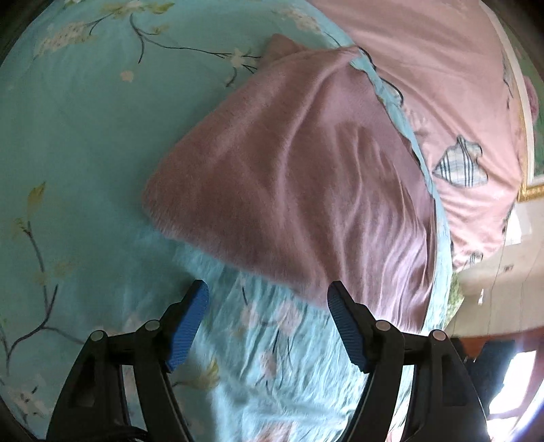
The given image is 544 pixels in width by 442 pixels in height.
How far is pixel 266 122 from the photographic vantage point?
12.8 cm

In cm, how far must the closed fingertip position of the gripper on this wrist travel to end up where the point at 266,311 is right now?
2.6

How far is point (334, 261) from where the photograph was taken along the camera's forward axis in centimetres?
14.7

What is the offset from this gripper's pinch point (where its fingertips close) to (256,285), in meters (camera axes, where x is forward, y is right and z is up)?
(0.007, -0.007, -0.004)

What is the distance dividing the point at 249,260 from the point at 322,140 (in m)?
0.12

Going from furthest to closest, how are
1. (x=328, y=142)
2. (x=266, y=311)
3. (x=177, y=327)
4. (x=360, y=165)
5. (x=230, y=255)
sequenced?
(x=360, y=165) > (x=328, y=142) > (x=266, y=311) > (x=230, y=255) > (x=177, y=327)

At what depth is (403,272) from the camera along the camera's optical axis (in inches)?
10.02

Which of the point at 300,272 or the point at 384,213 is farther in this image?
the point at 384,213

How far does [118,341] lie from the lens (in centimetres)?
6.1

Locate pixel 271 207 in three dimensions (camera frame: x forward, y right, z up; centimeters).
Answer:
(11.9, 0.2, 1.1)

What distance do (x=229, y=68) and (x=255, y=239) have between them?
0.15m

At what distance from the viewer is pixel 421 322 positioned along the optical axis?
0.30m

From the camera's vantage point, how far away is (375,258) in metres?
0.20

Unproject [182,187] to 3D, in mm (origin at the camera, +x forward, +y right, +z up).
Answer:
(100, -43, 20)

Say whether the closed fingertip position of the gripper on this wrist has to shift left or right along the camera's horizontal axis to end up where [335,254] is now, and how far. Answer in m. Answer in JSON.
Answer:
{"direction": "right", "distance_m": 0.050}

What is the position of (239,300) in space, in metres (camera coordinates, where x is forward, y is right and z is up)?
(0.129, -0.018, -0.047)

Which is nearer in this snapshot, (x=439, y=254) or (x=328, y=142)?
(x=328, y=142)

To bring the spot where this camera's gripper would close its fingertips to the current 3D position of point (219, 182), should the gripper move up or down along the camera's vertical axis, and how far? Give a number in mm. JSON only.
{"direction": "up", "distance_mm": 59}

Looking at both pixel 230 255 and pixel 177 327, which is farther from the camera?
pixel 230 255

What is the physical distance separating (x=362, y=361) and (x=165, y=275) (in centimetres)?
10.4

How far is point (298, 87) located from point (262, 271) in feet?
0.48

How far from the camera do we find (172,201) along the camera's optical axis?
0.10 meters

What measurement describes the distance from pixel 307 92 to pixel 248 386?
0.23m

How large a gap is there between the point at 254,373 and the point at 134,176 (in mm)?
152

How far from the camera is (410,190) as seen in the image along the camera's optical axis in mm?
282

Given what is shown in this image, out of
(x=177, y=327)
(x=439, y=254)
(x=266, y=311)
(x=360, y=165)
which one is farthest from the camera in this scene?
(x=439, y=254)

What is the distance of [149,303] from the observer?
0.10m
